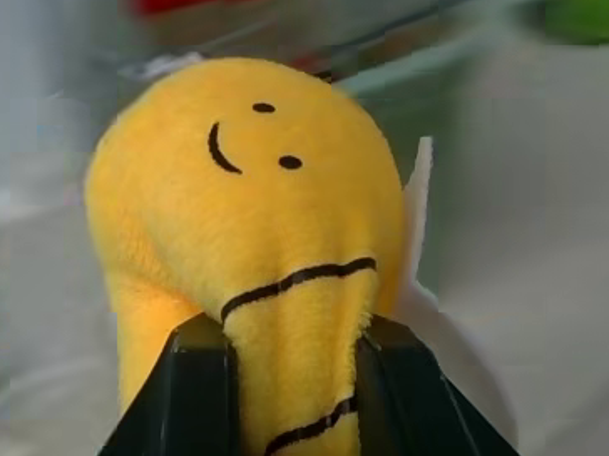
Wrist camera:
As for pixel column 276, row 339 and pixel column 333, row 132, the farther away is pixel column 333, row 132.
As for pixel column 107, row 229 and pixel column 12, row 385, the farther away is pixel column 12, row 385.
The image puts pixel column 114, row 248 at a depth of 10.2 cm.
